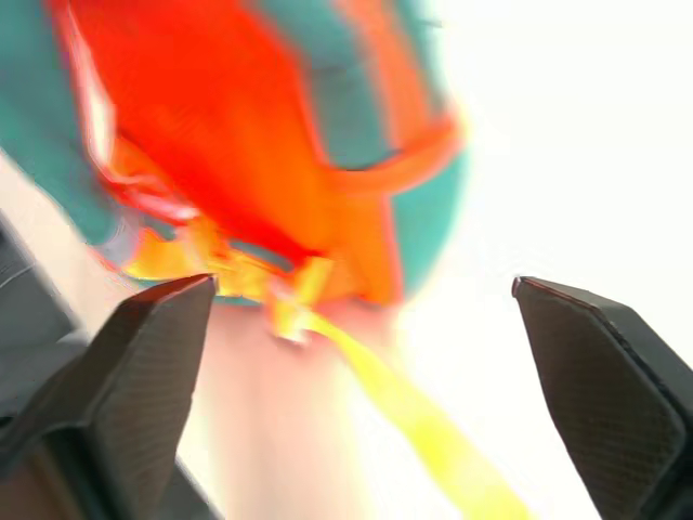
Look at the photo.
(1) what depth is point column 184, row 322 at
Solution: around 3.3 inches
(2) what depth is point column 597, row 343 at
Solution: around 2.8 inches
(3) what depth is point column 556, row 291 at
Solution: around 3.4 inches
(4) what depth is point column 595, row 299 at
Solution: around 3.1 inches
(5) what depth is point column 156, row 346 at
Solution: around 2.8 inches
(6) what depth is point column 566, row 327 at
Solution: around 3.1 inches
(7) Point column 583, row 421 — depth?
Solution: around 2.9 inches
(8) how far away is point column 595, row 299 from point column 556, row 291
Solution: around 0.3 inches
